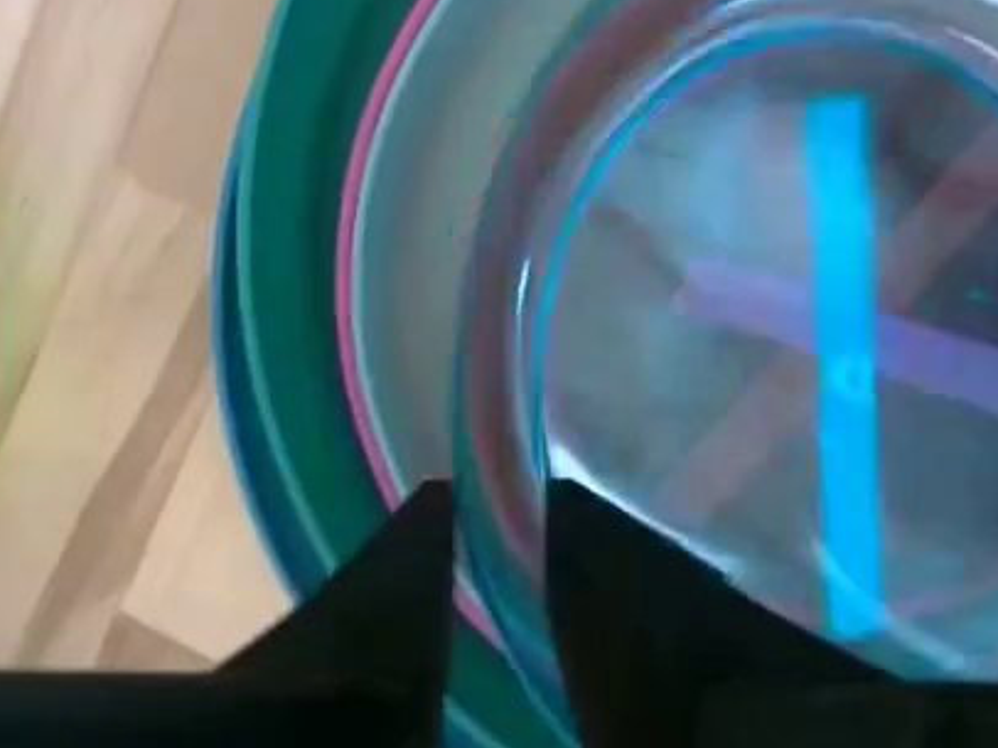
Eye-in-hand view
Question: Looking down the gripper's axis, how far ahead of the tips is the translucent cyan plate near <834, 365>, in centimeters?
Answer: 5.4

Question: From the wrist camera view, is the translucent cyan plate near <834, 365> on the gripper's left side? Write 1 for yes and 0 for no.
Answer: 0

